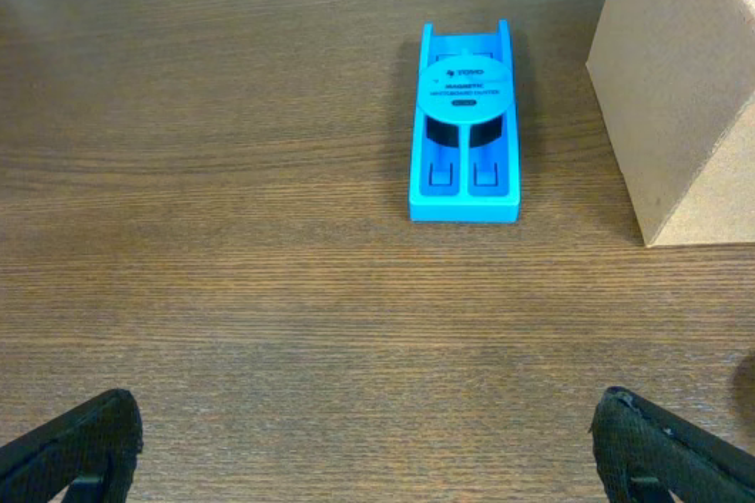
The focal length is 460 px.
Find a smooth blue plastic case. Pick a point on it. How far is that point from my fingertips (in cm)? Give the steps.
Where the fingertips would meet: at (366, 411), depth ≈ 9.5 cm
Smooth blue plastic case: at (466, 175), depth ≈ 22.4 cm
Forward = object depth - fingertip depth = 22.4 - 9.5 = 12.9 cm
Right of the fingertips ≈ 4.7 cm
Down from the fingertips ≈ -6.8 cm
Distance = √(forward² + right² + down²) = √(12.9² + 4.7² + (-6.8)²) = 15.3 cm
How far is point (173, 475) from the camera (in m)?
0.192
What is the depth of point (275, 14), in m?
0.360
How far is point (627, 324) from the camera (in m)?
0.197
